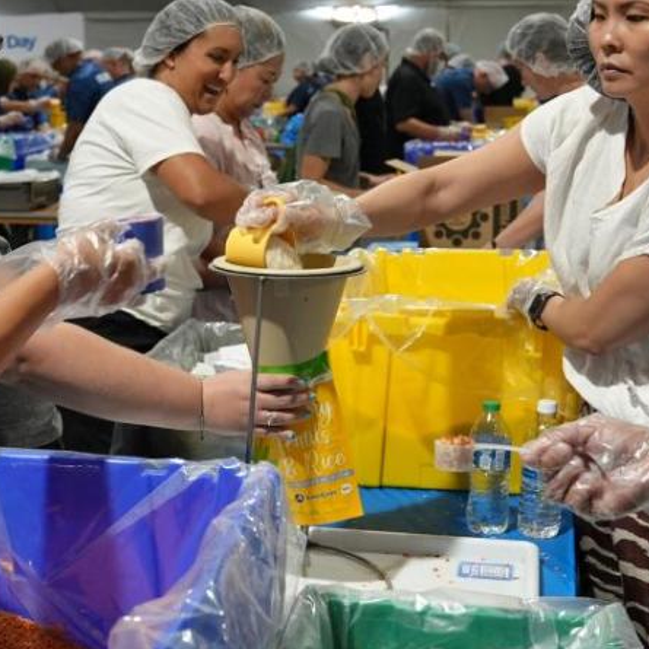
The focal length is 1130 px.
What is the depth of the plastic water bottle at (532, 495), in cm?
202.0
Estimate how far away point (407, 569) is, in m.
1.882
